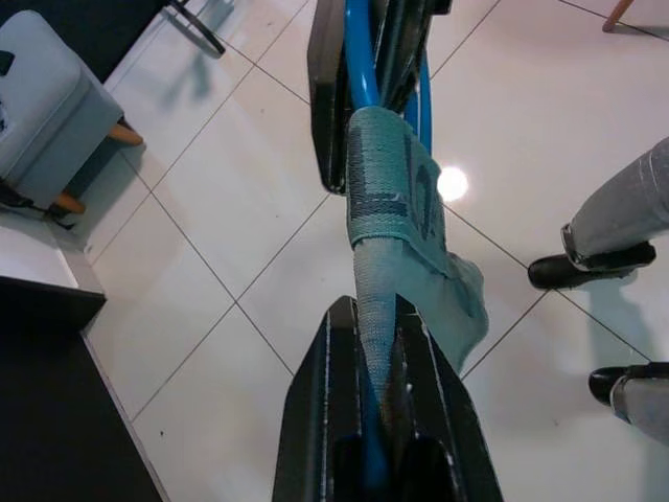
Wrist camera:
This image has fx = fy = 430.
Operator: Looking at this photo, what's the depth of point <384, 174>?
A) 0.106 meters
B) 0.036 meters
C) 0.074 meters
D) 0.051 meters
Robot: A) 0.106 meters
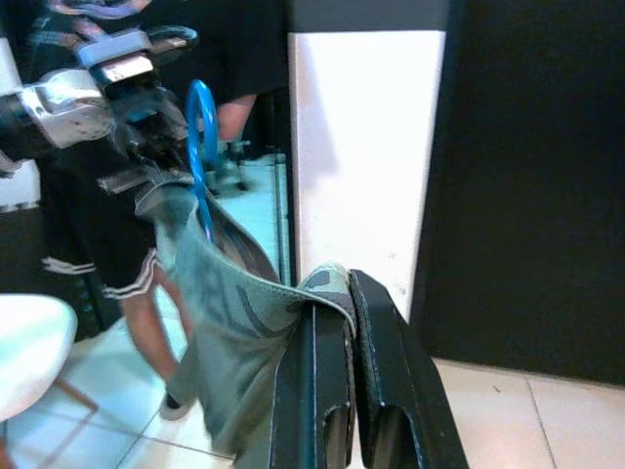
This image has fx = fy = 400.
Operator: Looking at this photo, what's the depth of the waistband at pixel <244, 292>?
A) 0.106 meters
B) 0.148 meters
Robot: A) 0.106 meters
